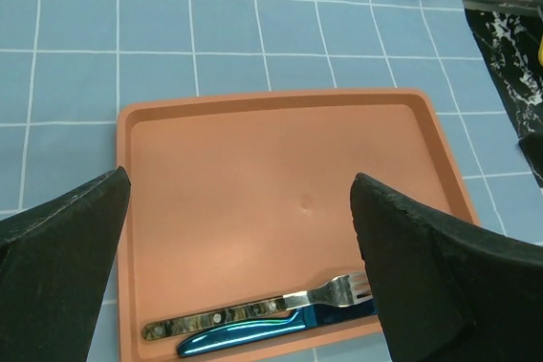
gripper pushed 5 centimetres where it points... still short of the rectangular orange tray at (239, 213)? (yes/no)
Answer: yes
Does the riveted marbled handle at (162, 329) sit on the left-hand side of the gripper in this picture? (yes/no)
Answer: yes
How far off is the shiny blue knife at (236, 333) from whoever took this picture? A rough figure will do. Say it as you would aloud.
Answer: twenty-nine centimetres
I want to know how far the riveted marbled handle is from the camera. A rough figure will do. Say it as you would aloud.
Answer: twenty-eight centimetres
